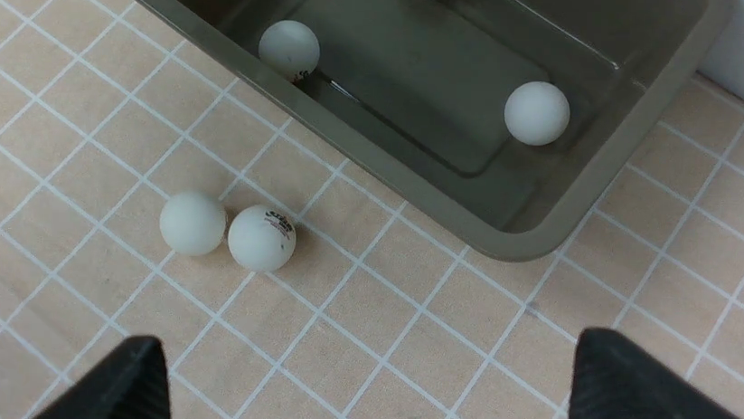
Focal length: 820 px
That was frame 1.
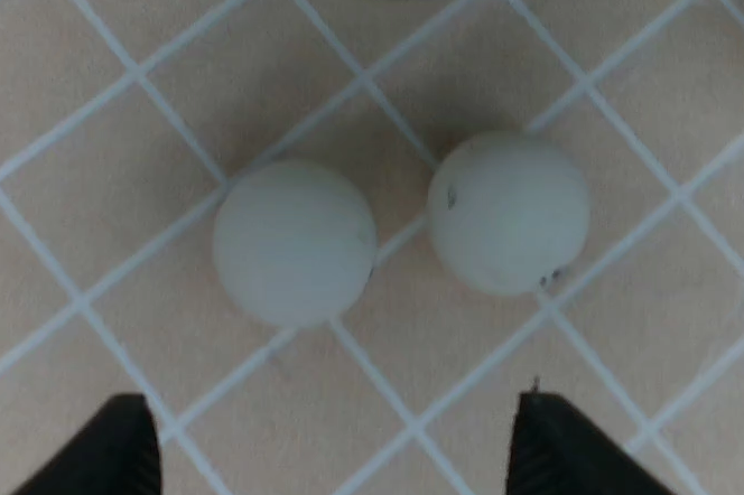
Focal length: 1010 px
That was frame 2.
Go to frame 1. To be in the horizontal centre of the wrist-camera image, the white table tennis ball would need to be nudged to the left.
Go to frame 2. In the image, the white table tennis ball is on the right.
